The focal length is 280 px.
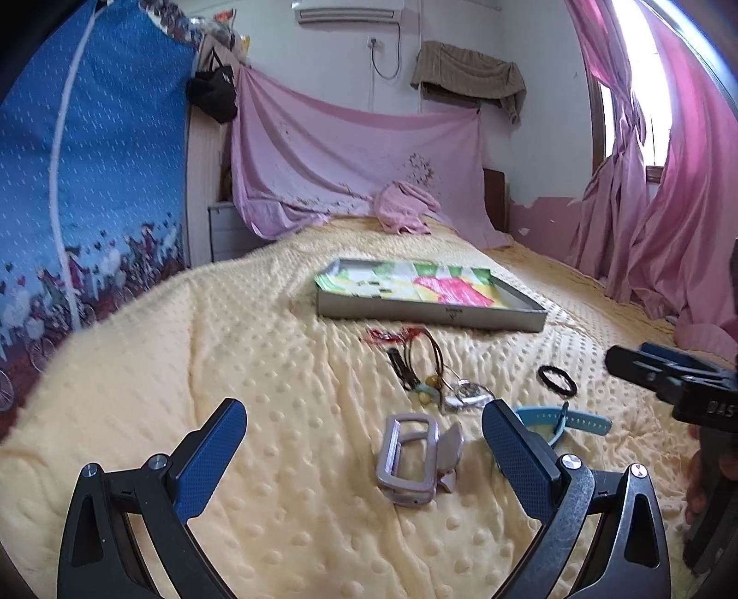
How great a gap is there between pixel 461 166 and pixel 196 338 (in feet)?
6.389

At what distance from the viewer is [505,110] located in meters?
1.456

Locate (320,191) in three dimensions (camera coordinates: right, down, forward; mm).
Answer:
(-248, -721, 1454)

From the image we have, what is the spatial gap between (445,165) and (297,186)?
995 mm

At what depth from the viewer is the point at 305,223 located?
52.87 inches

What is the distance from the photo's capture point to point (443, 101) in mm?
1512

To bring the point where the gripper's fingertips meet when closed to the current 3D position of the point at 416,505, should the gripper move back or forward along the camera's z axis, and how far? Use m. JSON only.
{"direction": "forward", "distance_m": 0.020}

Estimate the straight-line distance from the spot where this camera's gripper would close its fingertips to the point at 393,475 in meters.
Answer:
0.067

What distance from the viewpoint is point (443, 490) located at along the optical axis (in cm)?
16.1

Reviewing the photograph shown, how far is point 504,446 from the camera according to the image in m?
0.083

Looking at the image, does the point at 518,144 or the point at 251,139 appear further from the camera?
the point at 518,144

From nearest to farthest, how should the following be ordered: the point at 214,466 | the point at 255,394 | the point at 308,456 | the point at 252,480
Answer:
the point at 214,466
the point at 252,480
the point at 308,456
the point at 255,394

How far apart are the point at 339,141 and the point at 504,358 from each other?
5.748 feet

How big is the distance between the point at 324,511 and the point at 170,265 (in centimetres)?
115.9

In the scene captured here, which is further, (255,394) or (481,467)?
(255,394)

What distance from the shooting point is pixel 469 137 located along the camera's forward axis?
1.591 meters

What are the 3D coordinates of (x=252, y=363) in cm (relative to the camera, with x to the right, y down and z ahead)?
(-10.6, 4.0, 25.2)

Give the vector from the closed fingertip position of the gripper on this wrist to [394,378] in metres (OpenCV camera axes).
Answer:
(0.028, 0.019, 0.134)

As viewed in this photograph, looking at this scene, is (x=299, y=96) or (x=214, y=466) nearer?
(x=214, y=466)

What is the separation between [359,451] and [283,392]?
0.082m

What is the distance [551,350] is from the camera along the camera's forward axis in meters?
0.324

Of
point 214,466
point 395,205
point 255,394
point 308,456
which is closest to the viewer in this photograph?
point 214,466

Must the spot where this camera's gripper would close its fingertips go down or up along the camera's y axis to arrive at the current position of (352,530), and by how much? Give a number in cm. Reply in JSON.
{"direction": "down", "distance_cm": 8.8}

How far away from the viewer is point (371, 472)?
17.2 cm

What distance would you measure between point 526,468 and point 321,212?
147.5 centimetres

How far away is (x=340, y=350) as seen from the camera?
11.44 inches

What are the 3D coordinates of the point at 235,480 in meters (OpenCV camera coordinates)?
(-0.086, 0.106, 0.154)
